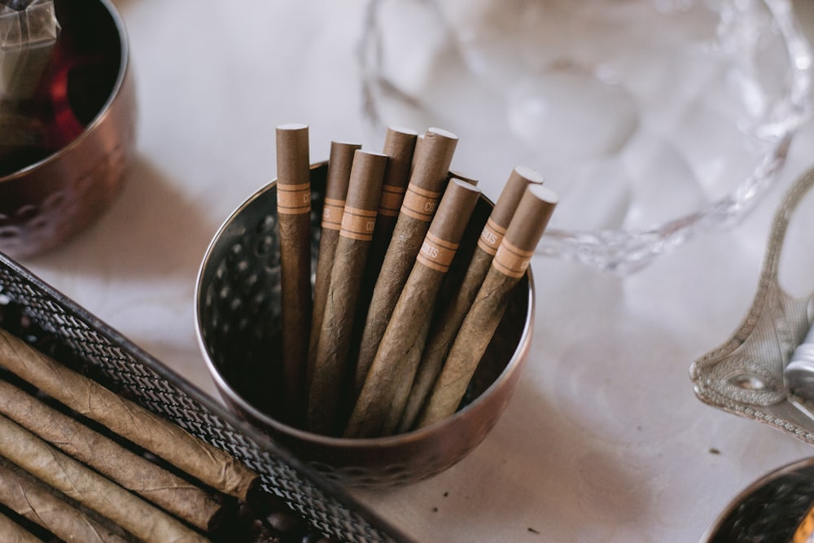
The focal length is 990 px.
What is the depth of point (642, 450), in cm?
29.5
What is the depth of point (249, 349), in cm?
29.1
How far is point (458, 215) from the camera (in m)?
0.24
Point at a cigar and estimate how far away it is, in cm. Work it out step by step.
Pixel: (294, 256)
Edge pixels: (291, 124), (296, 420)
Span in the image = sqrt((296 - 291)^2 + (420 - 124)^2) = 296 px
Actual span: about 8.0 cm
Distance from the camera = focal length * actual span / span in the image = 990 * 8.0 / 296 = 26.8 cm
